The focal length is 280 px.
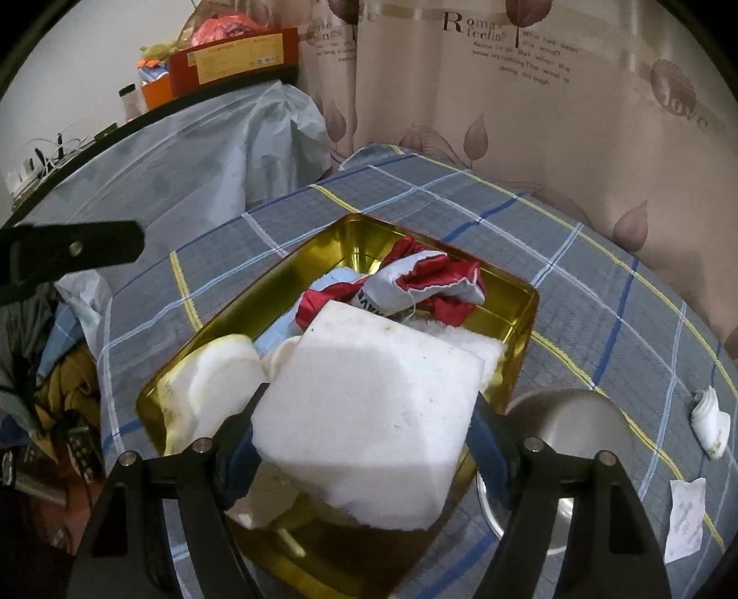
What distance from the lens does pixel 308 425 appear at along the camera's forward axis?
0.083 metres

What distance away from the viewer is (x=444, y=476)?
0.243 feet

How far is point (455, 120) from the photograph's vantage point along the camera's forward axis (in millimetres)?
394

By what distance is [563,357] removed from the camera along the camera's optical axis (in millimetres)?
197

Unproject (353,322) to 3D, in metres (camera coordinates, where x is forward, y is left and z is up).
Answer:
(0.111, 0.006, -0.004)

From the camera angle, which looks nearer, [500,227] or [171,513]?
[171,513]

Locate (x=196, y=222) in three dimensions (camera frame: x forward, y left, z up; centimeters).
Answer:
(63.4, 46.1, 24.3)

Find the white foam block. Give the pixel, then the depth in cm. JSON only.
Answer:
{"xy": [369, 406], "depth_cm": 8.8}

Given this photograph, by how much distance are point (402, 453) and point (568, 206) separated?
16.99 inches

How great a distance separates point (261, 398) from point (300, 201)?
12.64 inches

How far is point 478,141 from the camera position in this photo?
38.6 centimetres

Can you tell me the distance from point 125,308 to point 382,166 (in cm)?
42.7

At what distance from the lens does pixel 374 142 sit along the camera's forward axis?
1.577ft

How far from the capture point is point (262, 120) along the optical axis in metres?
0.584

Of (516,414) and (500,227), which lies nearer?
(516,414)

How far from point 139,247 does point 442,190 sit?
0.375 metres

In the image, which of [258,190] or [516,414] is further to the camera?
[258,190]

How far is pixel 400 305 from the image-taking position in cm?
12.1
